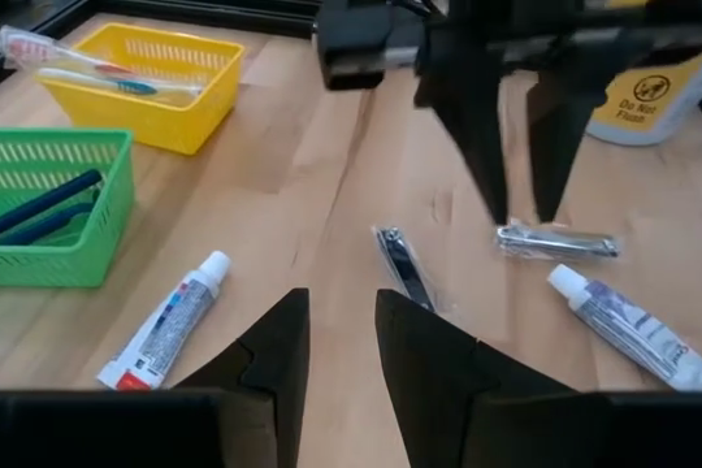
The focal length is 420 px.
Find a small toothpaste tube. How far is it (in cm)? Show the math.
Pixel: (622, 323)
Opposite edges: (620, 350), (646, 313)
Apparent size = sqrt((646 - 620)^2 + (350 - 313)^2) = 45 px
Physical size: about 2.8 cm
Depth = focal length * physical size / apparent size = 420 * 2.8 / 45 = 26.1 cm
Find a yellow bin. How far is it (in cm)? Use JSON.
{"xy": [168, 56], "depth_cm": 41.5}
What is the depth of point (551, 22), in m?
0.177
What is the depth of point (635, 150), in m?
0.386
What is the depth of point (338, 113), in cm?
41.7
